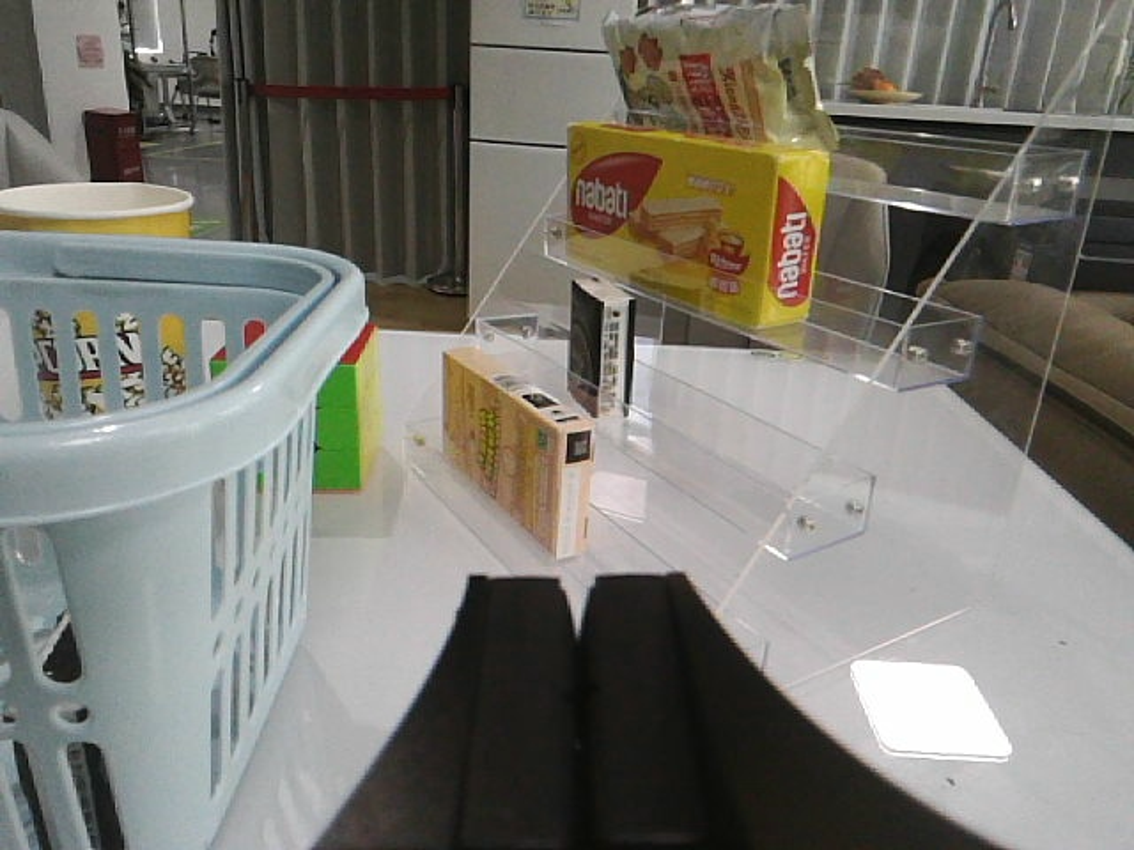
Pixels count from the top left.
Tell me if the yellow carton at (x=702, y=220) would slide into a 70 mm opening without touching the sides. Yes or no?
No.
Identify the one closer to the camera: the basket at (x=155, y=514) or the yellow carton at (x=702, y=220).
The basket.
